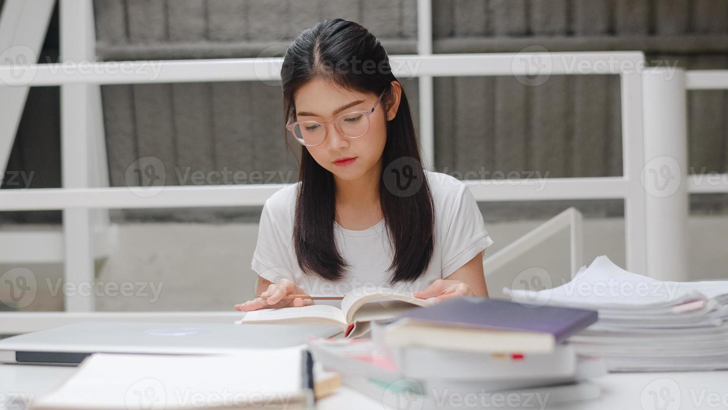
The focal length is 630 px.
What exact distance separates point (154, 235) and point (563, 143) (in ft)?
5.57

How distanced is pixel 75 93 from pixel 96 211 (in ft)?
1.50

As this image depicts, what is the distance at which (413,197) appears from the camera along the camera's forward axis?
3.74 ft

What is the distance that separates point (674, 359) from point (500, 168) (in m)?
2.01

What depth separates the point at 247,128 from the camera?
2.53 metres

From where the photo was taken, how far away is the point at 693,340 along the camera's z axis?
21.9 inches

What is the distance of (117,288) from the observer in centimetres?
256

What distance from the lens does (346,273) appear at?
114 cm

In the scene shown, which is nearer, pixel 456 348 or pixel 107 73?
pixel 456 348

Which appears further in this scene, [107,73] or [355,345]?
[107,73]

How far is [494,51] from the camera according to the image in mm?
2471

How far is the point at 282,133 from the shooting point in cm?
253

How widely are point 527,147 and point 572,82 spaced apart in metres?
0.31

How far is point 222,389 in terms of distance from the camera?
0.44 meters

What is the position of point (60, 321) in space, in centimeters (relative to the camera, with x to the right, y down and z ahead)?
(-62, 24, 131)

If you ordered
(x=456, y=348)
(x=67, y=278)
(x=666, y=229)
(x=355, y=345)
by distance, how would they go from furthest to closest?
(x=67, y=278) → (x=666, y=229) → (x=355, y=345) → (x=456, y=348)

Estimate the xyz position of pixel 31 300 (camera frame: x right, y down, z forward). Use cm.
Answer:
(-133, 38, 256)

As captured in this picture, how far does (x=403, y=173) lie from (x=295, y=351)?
665 mm

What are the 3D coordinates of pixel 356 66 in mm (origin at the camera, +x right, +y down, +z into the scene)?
(-12, -225, 1024)

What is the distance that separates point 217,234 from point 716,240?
6.69 feet

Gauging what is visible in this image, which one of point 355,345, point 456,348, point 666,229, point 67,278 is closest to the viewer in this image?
point 456,348

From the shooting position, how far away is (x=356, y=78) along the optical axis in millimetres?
1024
